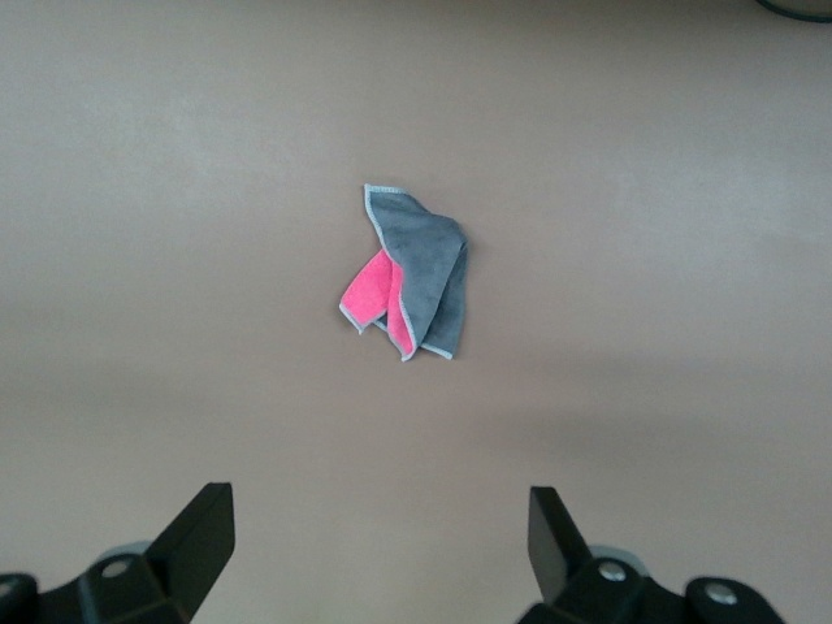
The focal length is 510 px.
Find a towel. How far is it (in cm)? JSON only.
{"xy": [423, 260], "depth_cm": 53.0}
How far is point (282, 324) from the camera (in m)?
0.577
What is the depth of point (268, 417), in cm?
59.5
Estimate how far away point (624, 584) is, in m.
0.100
